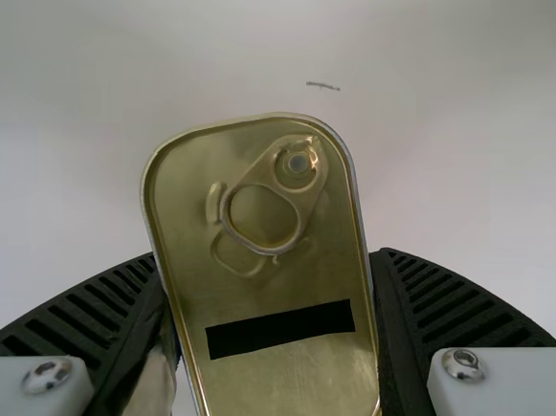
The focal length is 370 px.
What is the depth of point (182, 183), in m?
0.097
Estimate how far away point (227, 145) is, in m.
0.097
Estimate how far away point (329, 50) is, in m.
0.236
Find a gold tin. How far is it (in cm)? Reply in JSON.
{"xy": [268, 296], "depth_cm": 10.3}
